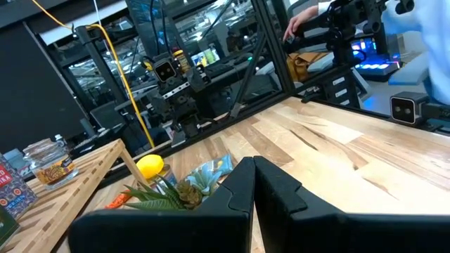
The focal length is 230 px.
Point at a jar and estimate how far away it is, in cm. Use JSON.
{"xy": [53, 169], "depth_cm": 28.6}
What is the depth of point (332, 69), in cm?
76.1
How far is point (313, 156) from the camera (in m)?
0.425
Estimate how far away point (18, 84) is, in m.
2.618
